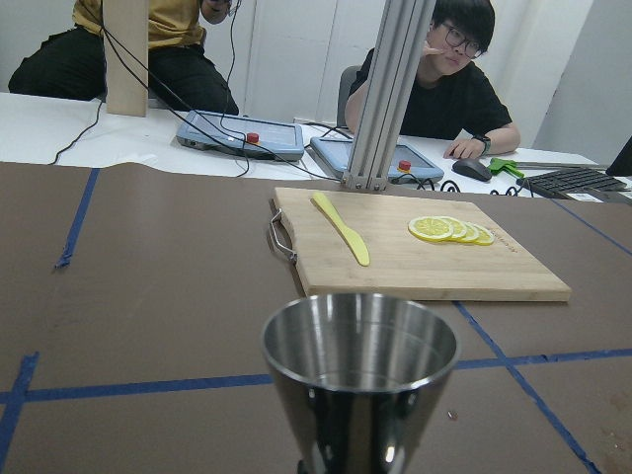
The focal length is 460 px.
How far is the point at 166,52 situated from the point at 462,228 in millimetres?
1224

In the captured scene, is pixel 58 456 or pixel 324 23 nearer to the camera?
pixel 58 456

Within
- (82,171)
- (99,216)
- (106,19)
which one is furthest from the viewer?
(106,19)

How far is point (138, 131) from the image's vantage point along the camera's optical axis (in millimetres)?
1088

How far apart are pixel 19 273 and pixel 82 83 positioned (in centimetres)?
107.0

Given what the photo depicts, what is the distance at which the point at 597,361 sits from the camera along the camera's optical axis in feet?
1.52

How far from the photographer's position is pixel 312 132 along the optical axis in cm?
130.3

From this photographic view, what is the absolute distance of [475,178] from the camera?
4.068 feet

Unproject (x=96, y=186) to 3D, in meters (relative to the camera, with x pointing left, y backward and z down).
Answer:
(0.284, -0.592, -0.069)

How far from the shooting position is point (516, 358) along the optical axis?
17.45 inches

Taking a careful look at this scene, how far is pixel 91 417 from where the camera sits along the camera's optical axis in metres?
0.31

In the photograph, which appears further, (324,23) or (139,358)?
(324,23)

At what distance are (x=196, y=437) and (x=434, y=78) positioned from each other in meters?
1.41

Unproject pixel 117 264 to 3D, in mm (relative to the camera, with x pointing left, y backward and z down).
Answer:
(199, -457, 25)

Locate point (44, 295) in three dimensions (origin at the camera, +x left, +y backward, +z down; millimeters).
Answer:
(237, -399, 49)

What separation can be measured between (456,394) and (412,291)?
0.418 ft

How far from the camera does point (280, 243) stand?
1.779 feet

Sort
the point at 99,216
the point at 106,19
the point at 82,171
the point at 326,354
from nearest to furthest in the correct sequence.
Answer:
the point at 326,354 → the point at 99,216 → the point at 82,171 → the point at 106,19

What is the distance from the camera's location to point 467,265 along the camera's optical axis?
1.816 ft

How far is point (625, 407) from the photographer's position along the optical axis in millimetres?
411

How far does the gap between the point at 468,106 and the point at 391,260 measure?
3.904ft

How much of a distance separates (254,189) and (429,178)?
570 millimetres
